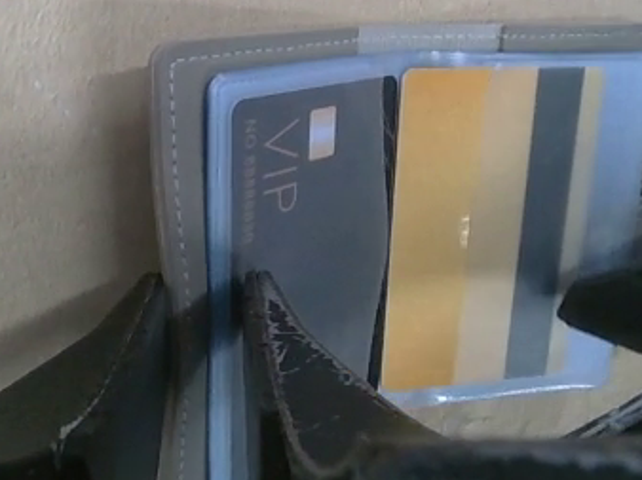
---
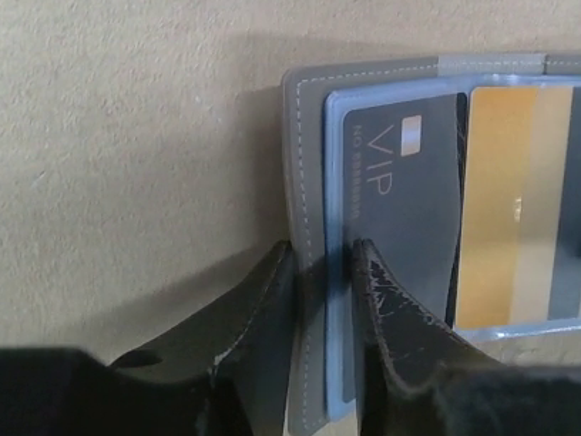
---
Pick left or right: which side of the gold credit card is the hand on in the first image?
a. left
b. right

a

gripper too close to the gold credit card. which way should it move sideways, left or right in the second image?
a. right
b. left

b

